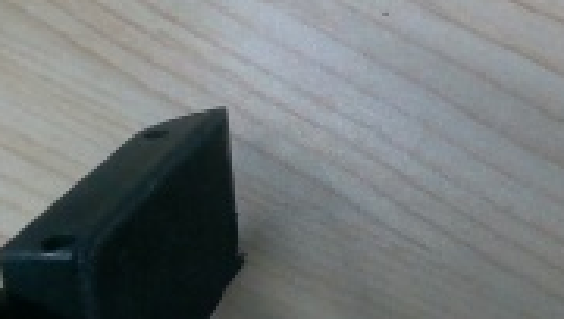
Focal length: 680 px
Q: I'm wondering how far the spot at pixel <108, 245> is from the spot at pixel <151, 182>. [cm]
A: 1.0 cm
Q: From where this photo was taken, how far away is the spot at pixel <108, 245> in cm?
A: 6.7 cm
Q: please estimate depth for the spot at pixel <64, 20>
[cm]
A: 13.2 cm
